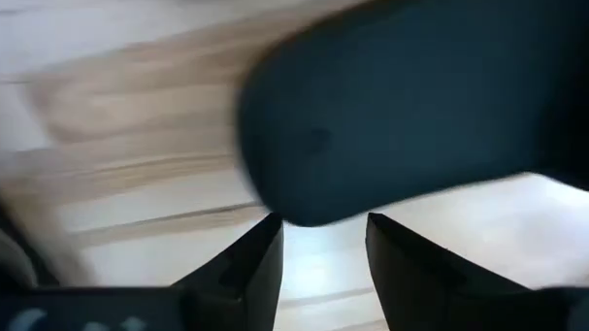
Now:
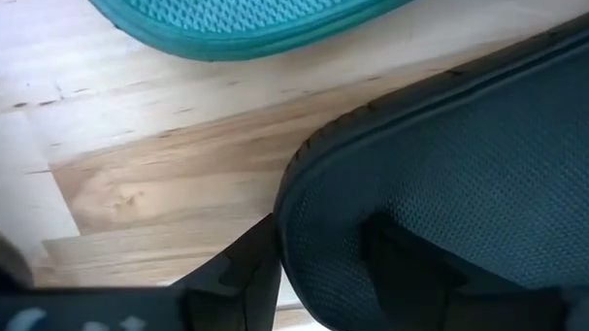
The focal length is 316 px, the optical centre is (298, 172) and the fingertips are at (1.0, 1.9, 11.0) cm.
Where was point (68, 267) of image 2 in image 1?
[45, 176]
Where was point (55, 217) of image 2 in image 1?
[30, 129]
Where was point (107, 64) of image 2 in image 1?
out of view
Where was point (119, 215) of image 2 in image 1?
[90, 126]
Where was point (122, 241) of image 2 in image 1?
[96, 150]
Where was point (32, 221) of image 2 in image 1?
[8, 133]
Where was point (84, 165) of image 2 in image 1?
[55, 76]
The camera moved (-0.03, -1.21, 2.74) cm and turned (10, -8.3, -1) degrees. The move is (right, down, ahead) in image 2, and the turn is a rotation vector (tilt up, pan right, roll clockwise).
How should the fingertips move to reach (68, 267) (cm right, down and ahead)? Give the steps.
Same point in image 1: (45, 176)
Lens distortion: small
Corrected for the turn = (45, 176) rotated by (-10, 8.3, 1) degrees = (109, 225)
Shift in y = 225 - 267 = -42 px
Pixels from centre = 225 - 172 = 53 px
Depth = (focal length * move down - pixels from centre * move ahead) / shift = (316 * (-1.21) - 53 * 2.74) / (-42) = (-382.36 - 145.22) / (-42) = -527.58 / (-42) = 12.6 cm
Right of the camera = (x - centre x) * depth / focal length = (68 - 298) * 12.6 / 316 = -9.2 cm
Down from the camera = (y - centre y) * depth / focal length = (267 - 172) * 12.6 / 316 = 3.8 cm
Offset = (right, down, depth) - fingertips = (-9.2, 3.8, 12.6) - (1.0, 1.9, 11.0) = (-10.2, 1.9, 1.6) cm
Between the fingers? no
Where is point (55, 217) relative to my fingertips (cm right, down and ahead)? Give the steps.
Same point in image 1: (30, 129)
Lens distortion: small
Corrected for the turn = (30, 129) rotated by (-10, 8.3, 1) degrees = (103, 182)
Shift in x = 103 - 55 = 48 px
Pixels from centre = 103 - 298 = -195 px
Depth = (focal length * move right - pixels from centre * move ahead) / shift = (316 * (-0.03) - (-195) * 2.74) / 48 = (-9.48 - (-534.3)) / 48 = 524.82 / 48 = 10.9 cm
Right of the camera = (x - centre x) * depth / focal length = (55 - 298) * 10.9 / 316 = -8.4 cm
Down from the camera = (y - centre y) * depth / focal length = (217 - 172) * 10.9 / 316 = 1.6 cm
Offset = (right, down, depth) - fingertips = (-8.4, 1.6, 10.9) - (1.0, 1.9, 11.0) = (-9.4, -0.3, -0.1) cm
Between the fingers? no
